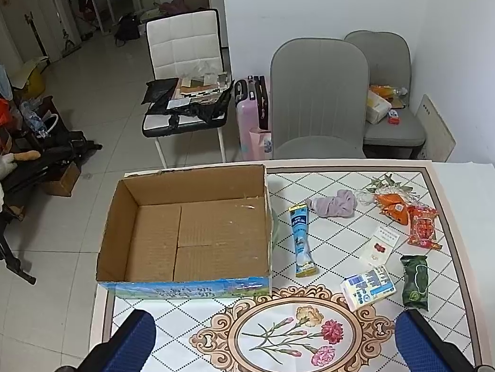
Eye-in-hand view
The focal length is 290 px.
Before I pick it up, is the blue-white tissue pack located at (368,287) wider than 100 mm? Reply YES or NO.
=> NO
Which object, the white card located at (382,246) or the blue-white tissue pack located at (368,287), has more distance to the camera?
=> The white card sits farther back.
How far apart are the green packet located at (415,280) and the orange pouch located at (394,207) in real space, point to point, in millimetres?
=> Straight line: 188 mm.
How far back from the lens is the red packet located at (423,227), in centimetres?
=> It's roughly 62.4 cm from the lens.
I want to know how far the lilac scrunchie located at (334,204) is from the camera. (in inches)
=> Maybe 26.9 in.
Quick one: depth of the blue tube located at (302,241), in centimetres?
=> About 60.6 cm from the camera.
